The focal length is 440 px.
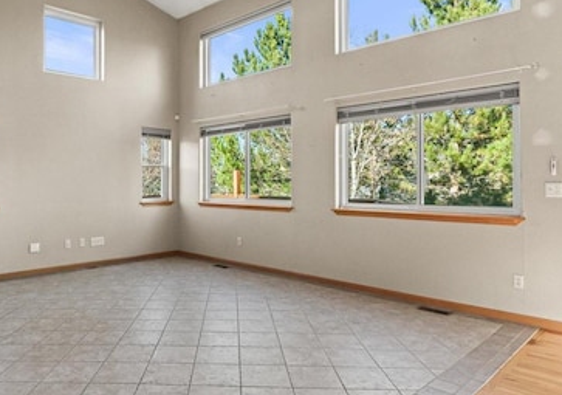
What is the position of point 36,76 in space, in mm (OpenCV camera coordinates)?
(-3091, -1528, 5194)

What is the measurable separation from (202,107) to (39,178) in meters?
2.58

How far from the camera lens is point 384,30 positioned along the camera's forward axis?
194 inches

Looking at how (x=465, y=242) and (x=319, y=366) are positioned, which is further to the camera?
(x=465, y=242)

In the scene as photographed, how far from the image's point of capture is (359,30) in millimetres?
5111

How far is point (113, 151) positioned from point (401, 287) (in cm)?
415

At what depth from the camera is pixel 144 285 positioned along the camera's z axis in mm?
4920

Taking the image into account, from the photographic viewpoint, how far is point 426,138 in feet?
15.6

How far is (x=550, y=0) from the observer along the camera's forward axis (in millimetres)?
3972

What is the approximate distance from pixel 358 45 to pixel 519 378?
3556 millimetres

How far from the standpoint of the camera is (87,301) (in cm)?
420

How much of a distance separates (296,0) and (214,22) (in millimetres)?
1491

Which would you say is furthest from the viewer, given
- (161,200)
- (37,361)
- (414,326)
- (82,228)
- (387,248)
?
(161,200)

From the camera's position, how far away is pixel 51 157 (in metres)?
5.37

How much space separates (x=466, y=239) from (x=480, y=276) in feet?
1.12

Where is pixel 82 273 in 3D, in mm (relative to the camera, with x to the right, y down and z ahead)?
(-2587, 987, 5439)

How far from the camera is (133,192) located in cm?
636

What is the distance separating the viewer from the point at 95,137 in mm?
5858

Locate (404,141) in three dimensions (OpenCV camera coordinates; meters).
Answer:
(1.24, -0.58, 4.90)

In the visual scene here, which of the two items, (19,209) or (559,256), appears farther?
(19,209)

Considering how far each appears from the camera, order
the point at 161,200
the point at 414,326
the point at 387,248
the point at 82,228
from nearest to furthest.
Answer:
the point at 414,326 → the point at 387,248 → the point at 82,228 → the point at 161,200

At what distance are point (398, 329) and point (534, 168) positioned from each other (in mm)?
1742
